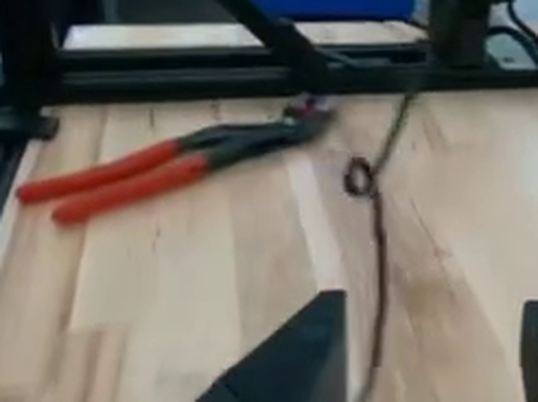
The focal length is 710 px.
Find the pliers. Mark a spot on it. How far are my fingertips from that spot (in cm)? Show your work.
Where the fingertips would meet: pixel (442, 325), depth ≈ 10.9 cm
Pliers: pixel (178, 160), depth ≈ 50.5 cm
Ahead = object depth − fingertip depth = 50.5 − 10.9 = 39.6 cm
Right of the fingertips ≈ -15.0 cm
Down from the fingertips ≈ -5.0 cm
Distance = √(ahead² + right² + down²) = √(39.6² + (-15.0)² + (-5.0)²) = 42.6 cm
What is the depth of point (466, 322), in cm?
38.5
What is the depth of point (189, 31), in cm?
70.9
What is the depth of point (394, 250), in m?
0.43
